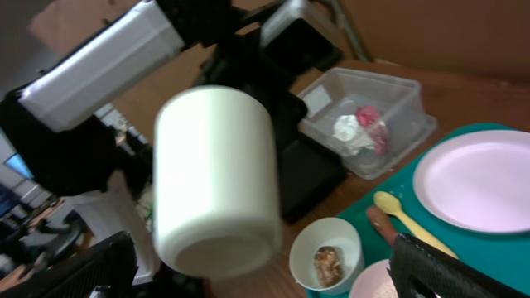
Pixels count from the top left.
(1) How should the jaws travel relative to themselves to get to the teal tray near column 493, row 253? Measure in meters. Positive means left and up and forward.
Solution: [-0.285, -0.185, +0.175]
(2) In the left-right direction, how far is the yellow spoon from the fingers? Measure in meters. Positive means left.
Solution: -0.208
